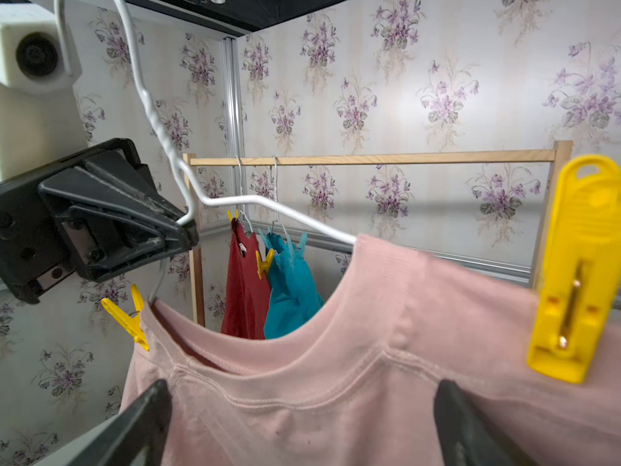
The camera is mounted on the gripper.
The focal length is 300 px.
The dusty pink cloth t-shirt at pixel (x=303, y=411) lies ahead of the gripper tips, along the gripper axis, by 2 cm.
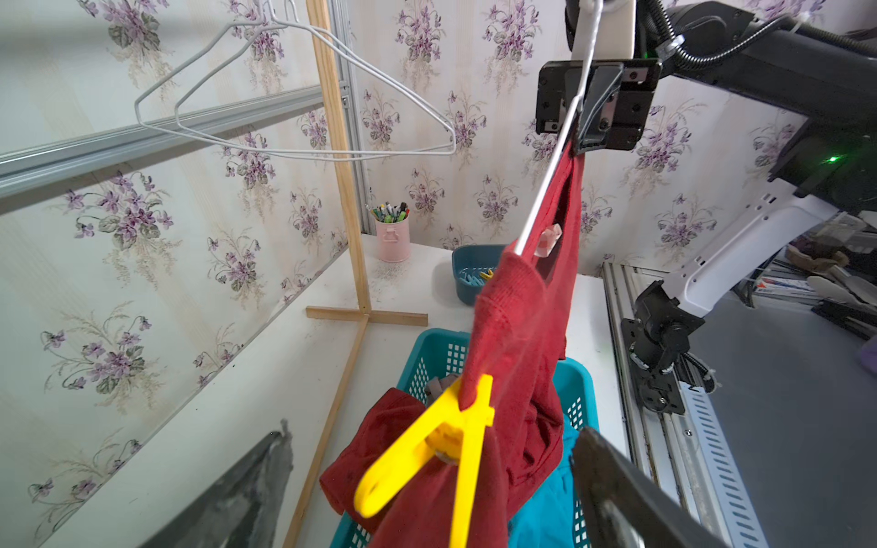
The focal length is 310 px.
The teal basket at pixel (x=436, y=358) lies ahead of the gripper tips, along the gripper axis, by 33 cm.
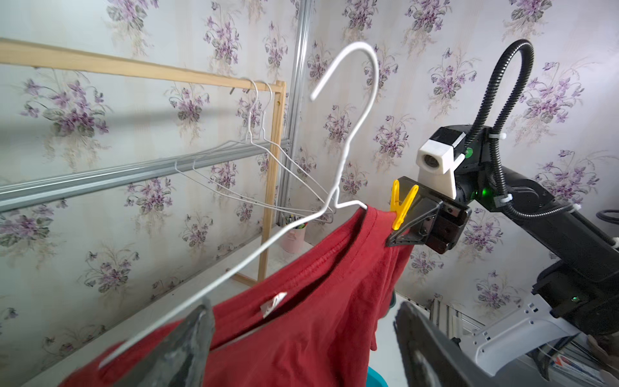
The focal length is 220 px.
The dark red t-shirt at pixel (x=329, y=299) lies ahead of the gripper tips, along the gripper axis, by 9 cm.
